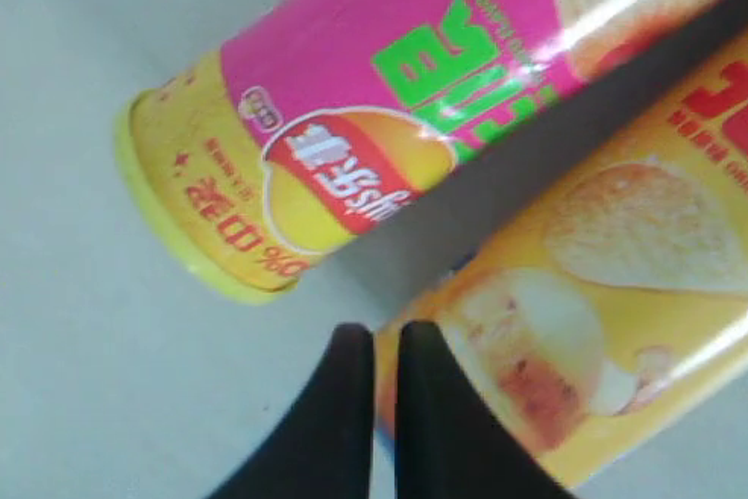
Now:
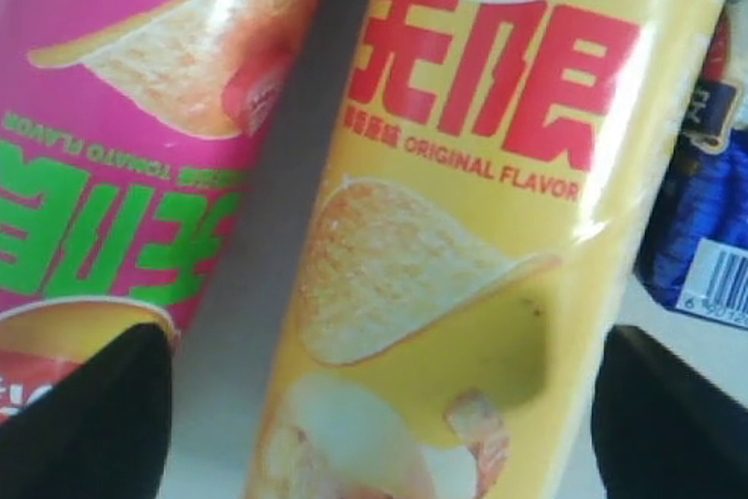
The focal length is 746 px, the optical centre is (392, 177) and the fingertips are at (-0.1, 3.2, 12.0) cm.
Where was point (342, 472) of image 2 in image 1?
[536, 344]
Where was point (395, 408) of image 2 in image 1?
[602, 327]
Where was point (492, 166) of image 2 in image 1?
out of view
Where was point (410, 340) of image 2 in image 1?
[645, 291]
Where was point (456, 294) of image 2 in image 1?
[702, 282]
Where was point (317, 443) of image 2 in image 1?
[525, 316]
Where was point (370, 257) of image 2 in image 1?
[646, 222]
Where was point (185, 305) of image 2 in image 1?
[462, 170]
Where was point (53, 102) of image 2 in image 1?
out of view
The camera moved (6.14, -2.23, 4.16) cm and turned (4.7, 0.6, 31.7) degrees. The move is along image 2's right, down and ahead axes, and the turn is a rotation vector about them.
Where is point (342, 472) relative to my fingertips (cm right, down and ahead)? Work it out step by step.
Match in image 1: (536, 344)
Lens distortion: small
With the camera's turn undone = (536, 344) rotated by (-4.7, -0.6, -31.7) degrees = (614, 305)
Shift in x = 614 - 342 = 272 px
Pixels from centre = 614 - 392 = 222 px
Depth = (focal length * move right - pixels from centre * move ahead) / shift = (746 * 6.14 - 222 * 4.16) / 272 = (4580.44 - 923.52) / 272 = 3656.92 / 272 = 13.4 cm
Right of the camera = (x - centre x) * depth / focal length = (342 - 392) * 13.4 / 746 = -0.9 cm
Down from the camera = (y - centre y) * depth / focal length = (472 - 177) * 13.4 / 746 = 5.3 cm
Offset = (right, down, depth) - fingertips = (-0.9, 5.3, 13.4) - (-0.1, 3.2, 12.0) = (-0.8, 2.1, 1.4) cm
If I closed now, would that point be between the fingertips? no
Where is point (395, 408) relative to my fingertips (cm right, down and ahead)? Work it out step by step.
Match in image 1: (602, 327)
Lens distortion: small
With the camera's turn undone = (602, 327) rotated by (-4.7, -0.6, -31.7) degrees = (661, 255)
Shift in x = 661 - 395 = 266 px
Pixels from centre = 661 - 392 = 269 px
Depth = (focal length * move right - pixels from centre * move ahead) / shift = (746 * 6.14 - 269 * 4.16) / 266 = (4580.44 - 1119.04) / 266 = 3461.4 / 266 = 13.0 cm
Right of the camera = (x - centre x) * depth / focal length = (395 - 392) * 13.0 / 746 = 0.1 cm
Down from the camera = (y - centre y) * depth / focal length = (408 - 177) * 13.0 / 746 = 4.0 cm
Offset = (right, down, depth) - fingertips = (0.1, 4.0, 13.0) - (-0.1, 3.2, 12.0) = (0.2, 0.8, 1.0) cm
If I closed now, would that point be between the fingertips? maybe
